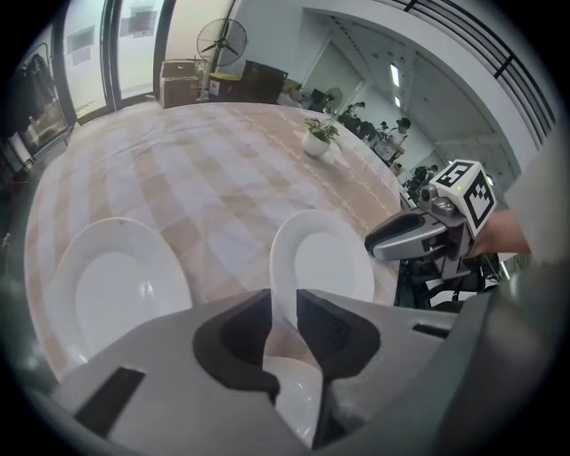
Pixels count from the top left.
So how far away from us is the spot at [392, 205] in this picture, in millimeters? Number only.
362

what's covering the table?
it's covered with a beige and white checkered tablecloth.

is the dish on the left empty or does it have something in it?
it's empty

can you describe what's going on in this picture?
a gripper in the foreground is holding a white spoon over a table set with white dishes and a small potted plant. another gripper with black and white markers on it reaches in from the right, with someone's hand behind it. in the background there's a standing fan, some boxes, glass doors and more greenery.

